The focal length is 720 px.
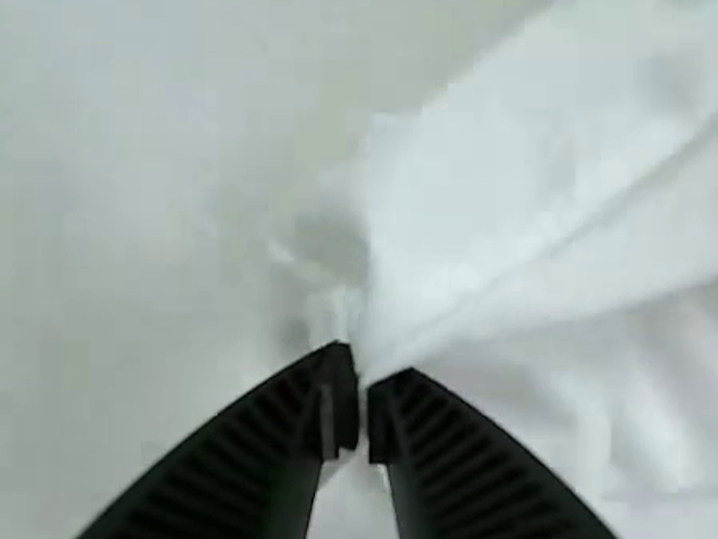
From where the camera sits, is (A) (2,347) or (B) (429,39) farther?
(A) (2,347)

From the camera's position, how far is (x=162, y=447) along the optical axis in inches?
10.82

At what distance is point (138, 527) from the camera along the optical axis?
3.04 inches

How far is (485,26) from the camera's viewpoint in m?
0.215

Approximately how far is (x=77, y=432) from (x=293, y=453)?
0.726ft

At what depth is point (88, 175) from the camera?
0.264 meters

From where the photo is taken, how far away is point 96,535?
7.6 centimetres

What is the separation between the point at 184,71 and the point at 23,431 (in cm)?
15.7

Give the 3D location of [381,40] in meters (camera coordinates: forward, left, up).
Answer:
(0.225, -0.007, 0.071)

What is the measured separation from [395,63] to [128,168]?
103 millimetres

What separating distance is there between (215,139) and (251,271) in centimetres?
4.6

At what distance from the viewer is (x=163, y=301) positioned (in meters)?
0.264

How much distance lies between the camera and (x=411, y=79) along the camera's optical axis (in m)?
0.224

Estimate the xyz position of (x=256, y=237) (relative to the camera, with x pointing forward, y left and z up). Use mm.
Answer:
(249, 35, 11)

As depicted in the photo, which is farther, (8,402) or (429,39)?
(8,402)

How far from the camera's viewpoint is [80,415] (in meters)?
0.283
